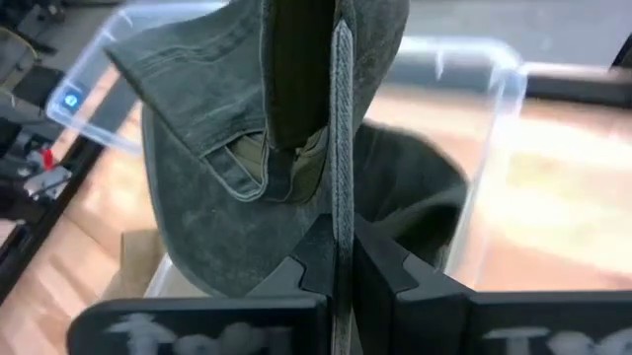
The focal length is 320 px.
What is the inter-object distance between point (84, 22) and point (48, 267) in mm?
3712

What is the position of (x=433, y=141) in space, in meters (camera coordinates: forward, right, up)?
(0.333, 0.123, 0.036)

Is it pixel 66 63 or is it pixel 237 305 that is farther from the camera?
pixel 66 63

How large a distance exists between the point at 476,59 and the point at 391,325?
18.1 cm

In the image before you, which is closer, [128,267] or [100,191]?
[128,267]

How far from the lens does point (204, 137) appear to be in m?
0.15

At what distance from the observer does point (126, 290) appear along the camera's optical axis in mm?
376

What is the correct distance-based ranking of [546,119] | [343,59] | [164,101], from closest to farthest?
[343,59]
[164,101]
[546,119]

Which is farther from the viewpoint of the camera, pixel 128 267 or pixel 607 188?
pixel 128 267

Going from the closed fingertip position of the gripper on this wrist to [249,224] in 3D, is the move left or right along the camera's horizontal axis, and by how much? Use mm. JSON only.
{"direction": "left", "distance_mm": 44}

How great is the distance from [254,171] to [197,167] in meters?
0.04

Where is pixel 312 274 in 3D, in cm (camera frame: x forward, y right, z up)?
(6.6, 0.0, -2.0)

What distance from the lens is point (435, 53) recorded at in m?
0.21

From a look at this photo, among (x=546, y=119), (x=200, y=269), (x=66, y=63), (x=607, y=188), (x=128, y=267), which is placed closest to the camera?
(x=200, y=269)

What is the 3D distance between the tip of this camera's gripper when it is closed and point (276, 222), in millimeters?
55

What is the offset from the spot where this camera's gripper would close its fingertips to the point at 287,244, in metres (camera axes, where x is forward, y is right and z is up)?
(0.044, -0.023, -0.014)

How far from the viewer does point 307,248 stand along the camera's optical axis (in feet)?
0.26

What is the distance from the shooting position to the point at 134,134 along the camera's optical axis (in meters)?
0.57

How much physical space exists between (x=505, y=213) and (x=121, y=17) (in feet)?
1.71

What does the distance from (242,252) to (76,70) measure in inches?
16.51

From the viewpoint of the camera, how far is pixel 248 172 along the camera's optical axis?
0.16m

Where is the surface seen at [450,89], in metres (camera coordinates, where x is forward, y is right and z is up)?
(0.353, 0.150, 0.096)

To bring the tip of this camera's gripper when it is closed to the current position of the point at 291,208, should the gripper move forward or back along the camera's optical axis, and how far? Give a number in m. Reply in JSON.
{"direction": "forward", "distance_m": 0.041}

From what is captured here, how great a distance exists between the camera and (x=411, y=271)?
6.7 centimetres

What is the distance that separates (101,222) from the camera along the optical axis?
51.0 cm

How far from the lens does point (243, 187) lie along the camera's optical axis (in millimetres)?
158

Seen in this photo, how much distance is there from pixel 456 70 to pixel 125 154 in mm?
551
